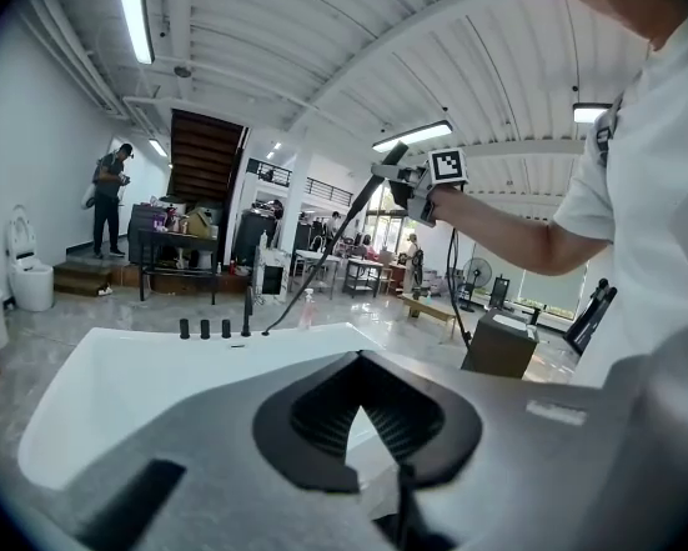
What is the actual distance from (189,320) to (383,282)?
4174 mm

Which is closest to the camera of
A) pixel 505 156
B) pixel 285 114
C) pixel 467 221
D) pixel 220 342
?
pixel 467 221

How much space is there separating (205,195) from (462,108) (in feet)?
16.425

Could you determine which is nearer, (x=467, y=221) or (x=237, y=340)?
(x=467, y=221)

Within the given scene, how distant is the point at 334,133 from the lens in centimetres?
269.5

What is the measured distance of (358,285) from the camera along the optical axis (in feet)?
14.026

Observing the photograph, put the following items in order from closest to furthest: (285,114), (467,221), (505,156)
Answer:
(467,221)
(505,156)
(285,114)

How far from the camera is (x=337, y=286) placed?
14.240ft

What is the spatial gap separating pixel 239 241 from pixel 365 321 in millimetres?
2472

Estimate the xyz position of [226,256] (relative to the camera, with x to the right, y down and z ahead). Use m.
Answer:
(-1.919, -0.282, 2.817)

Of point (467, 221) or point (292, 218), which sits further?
point (292, 218)

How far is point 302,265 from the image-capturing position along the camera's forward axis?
12.175 feet

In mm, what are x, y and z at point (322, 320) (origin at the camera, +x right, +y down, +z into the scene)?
(-302, 641, 2655)

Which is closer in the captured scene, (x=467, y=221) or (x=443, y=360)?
(x=467, y=221)

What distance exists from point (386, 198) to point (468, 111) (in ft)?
12.999

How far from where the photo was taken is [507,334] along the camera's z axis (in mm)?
1078

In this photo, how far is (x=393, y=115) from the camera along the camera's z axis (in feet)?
6.366

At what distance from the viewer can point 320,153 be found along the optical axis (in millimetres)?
3034

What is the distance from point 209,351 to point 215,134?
3.733 meters

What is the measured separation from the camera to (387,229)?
549.5 centimetres

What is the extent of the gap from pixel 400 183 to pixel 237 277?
2998mm

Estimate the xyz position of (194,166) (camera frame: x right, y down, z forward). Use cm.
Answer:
(-305.6, -212.2, 289.5)

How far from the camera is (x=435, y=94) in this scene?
1.365 m
